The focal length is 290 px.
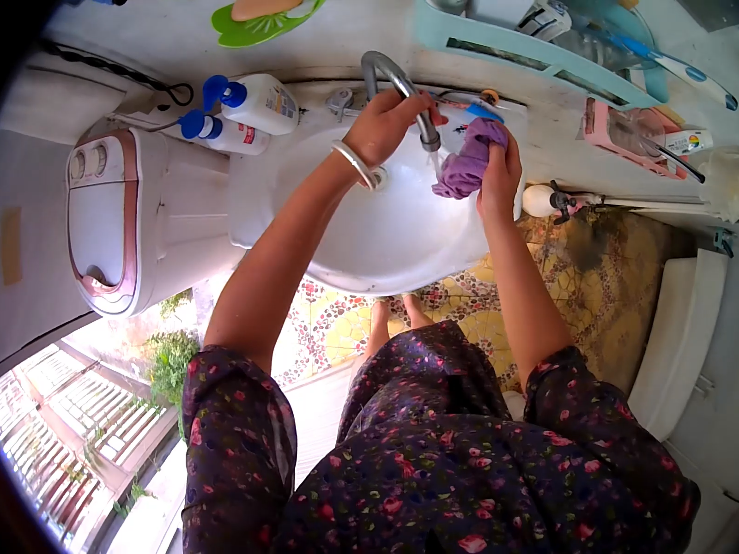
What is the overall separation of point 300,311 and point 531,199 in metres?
1.224

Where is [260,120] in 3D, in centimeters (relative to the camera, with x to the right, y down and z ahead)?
(-17.6, -23.9, 36.8)

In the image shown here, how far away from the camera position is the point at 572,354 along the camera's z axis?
11.37 inches

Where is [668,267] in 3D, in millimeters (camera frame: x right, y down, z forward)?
(2064, -60, 1138)

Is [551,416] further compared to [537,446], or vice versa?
[551,416]

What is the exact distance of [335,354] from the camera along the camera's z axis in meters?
1.432

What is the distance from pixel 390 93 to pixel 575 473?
391mm

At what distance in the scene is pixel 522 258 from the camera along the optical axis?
13.02 inches

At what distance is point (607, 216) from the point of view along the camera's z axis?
1.217 meters

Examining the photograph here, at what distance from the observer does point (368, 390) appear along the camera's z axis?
67.3 cm

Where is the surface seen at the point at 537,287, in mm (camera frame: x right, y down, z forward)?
(218, 14, 325)

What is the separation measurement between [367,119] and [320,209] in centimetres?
9.7

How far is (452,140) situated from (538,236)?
1080mm

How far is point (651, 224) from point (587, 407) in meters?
2.001

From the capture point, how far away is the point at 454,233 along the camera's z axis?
549 millimetres

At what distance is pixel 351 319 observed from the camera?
1388 millimetres

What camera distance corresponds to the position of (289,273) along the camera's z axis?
27.1 cm

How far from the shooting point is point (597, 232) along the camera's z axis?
1259mm

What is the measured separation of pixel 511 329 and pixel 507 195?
0.183m
